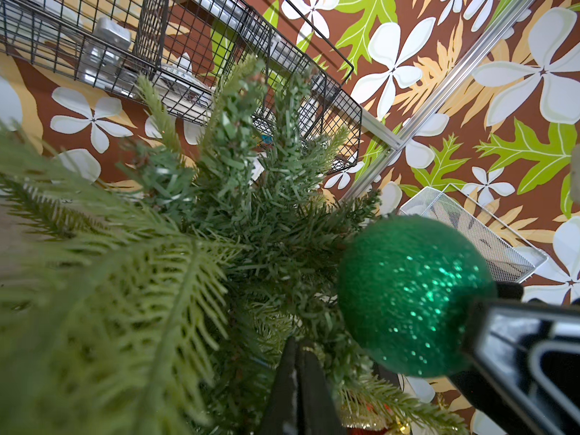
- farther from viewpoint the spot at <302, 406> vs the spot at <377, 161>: the spot at <377, 161>
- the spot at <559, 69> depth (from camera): 52 cm
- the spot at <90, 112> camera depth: 37 cm
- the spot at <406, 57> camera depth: 55 cm
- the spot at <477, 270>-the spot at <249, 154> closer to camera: the spot at <477, 270>
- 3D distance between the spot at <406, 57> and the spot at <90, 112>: 63 cm
